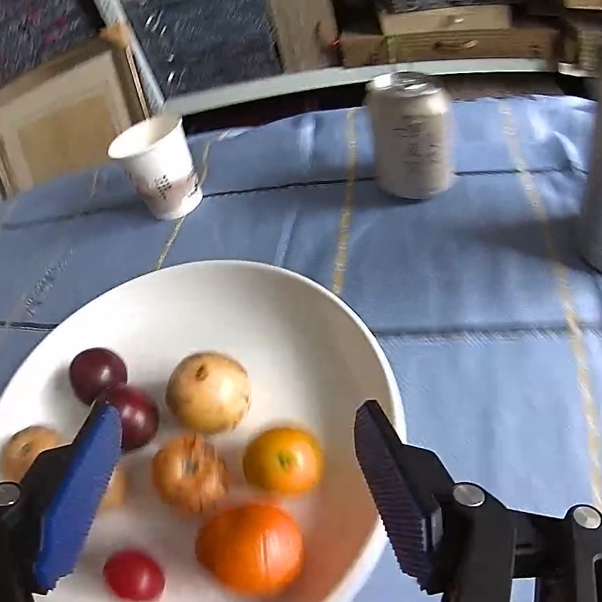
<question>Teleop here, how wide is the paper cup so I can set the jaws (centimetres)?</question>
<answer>6 cm</answer>
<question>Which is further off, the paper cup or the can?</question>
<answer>the paper cup</answer>
